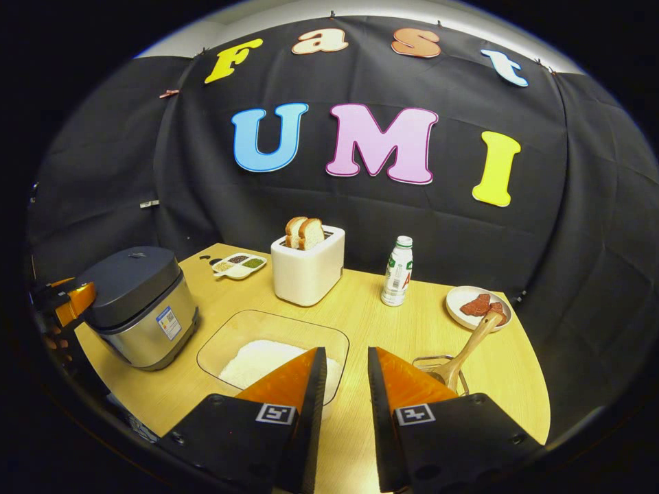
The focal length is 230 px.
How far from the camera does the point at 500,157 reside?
0.52 meters

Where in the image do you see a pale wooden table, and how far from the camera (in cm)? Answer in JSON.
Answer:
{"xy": [389, 322], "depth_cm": 47.8}

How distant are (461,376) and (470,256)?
0.54 metres

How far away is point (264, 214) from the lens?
0.84m

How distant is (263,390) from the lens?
83 millimetres

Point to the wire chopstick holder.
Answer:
(440, 367)

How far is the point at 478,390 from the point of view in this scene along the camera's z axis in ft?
0.80

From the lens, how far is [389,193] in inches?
27.24

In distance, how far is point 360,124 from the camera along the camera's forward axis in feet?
2.04

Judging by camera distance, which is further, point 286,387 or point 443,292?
point 443,292

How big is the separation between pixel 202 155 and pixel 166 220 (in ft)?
1.30

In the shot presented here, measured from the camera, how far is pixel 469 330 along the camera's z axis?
0.42m

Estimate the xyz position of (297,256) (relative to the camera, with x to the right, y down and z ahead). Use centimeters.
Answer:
(-7.0, 2.3, 47.6)

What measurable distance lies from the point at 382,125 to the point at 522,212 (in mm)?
620

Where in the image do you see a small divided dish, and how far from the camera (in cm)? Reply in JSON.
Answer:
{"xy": [239, 264], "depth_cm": 68.4}

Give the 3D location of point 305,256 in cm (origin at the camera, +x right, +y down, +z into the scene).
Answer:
(-5.4, 2.3, 47.6)

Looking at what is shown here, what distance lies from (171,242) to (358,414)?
42.73 inches

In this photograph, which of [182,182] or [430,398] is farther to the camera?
[182,182]

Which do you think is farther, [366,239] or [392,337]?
[366,239]

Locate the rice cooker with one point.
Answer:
[139, 302]

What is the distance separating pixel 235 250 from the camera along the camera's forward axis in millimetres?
832

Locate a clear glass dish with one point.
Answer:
(238, 336)

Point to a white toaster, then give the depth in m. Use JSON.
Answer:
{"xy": [307, 271], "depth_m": 0.488}
